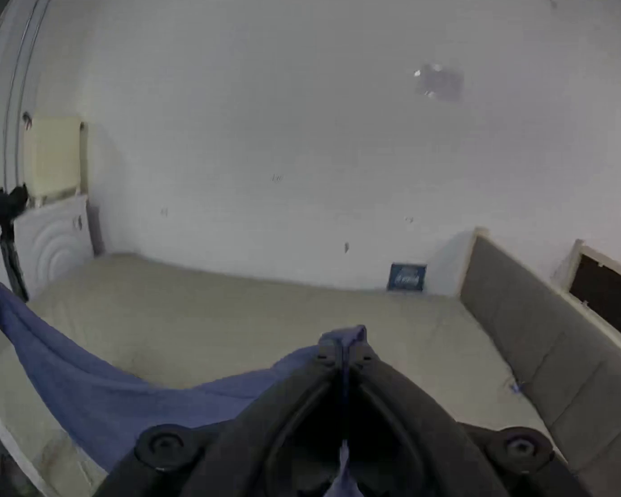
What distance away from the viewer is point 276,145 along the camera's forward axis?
1070 millimetres

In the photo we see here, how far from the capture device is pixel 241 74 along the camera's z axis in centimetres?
97.8

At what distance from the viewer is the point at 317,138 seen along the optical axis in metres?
1.041

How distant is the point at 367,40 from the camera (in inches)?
34.08

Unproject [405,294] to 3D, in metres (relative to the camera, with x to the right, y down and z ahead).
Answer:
(0.473, 0.236, 1.208)

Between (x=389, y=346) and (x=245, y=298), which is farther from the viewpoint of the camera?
(x=245, y=298)

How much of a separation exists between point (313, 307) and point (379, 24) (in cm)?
133.1

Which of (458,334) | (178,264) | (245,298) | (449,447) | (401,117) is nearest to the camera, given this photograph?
(449,447)

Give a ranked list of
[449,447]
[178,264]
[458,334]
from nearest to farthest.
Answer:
[449,447] → [458,334] → [178,264]

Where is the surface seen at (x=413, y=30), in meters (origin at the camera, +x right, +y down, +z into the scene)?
(0.437, -1.003, 0.815)

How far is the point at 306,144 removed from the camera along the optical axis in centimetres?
105.5

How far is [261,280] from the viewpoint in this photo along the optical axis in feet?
4.215

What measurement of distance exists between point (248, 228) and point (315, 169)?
0.422 meters

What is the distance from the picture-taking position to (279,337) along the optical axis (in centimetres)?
89.5

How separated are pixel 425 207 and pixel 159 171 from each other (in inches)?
53.32

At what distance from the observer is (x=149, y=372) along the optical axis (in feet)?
2.128

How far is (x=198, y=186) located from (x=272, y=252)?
49.1 centimetres

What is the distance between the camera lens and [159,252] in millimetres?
1317

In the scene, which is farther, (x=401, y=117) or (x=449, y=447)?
(x=401, y=117)

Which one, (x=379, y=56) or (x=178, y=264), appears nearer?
(x=379, y=56)

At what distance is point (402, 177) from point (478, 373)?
84.8 centimetres

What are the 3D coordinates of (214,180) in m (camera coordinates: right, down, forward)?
(-0.469, -0.315, 1.153)

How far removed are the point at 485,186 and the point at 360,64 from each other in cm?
82.4
